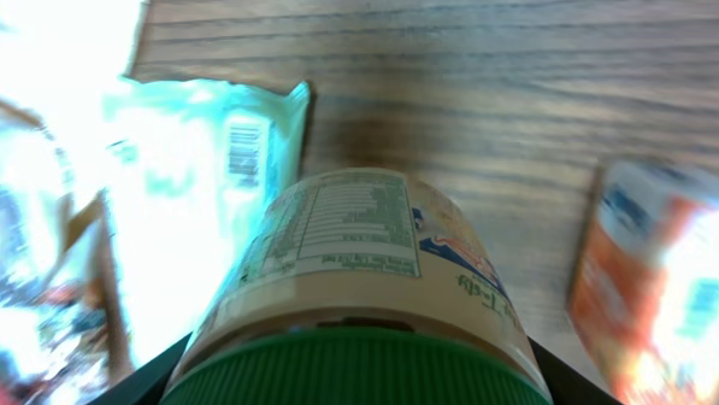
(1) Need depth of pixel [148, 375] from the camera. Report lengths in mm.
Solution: Around 67 mm.
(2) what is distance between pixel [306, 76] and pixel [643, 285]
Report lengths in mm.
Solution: Around 134 mm, point to point.
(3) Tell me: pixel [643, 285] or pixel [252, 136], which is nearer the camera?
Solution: Pixel [643, 285] is the nearer one.
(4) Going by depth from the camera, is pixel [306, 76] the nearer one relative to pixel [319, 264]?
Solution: No
